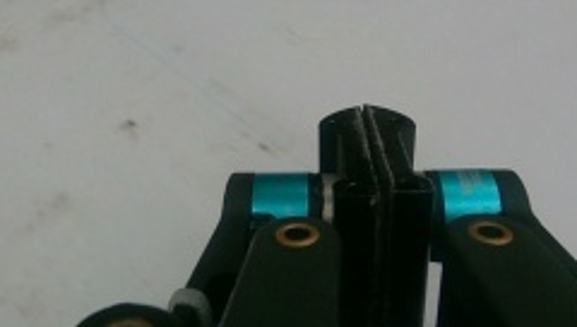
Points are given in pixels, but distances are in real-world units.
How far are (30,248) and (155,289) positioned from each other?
6.7cm

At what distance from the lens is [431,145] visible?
0.237m

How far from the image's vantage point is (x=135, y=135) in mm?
270

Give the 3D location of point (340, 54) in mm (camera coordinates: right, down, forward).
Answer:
(28, -59, 282)

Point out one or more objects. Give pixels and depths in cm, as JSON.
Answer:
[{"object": "stained white mat", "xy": [99, 49], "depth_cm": 31.7}]

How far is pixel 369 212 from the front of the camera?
8.8 cm

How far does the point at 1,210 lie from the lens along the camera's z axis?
0.255 m

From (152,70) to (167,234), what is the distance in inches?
4.28

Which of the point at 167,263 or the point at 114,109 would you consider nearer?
the point at 167,263

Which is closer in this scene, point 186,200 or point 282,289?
point 282,289

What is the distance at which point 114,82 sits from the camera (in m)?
0.296

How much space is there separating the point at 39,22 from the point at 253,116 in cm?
17.6

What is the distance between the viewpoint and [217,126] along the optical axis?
265 mm

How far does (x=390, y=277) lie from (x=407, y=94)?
0.179 metres

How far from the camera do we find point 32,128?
285 millimetres

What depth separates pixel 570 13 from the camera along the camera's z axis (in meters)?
0.273

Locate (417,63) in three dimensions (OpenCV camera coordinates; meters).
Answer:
(0.067, -0.052, 0.269)

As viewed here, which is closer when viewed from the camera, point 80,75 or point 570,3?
point 570,3
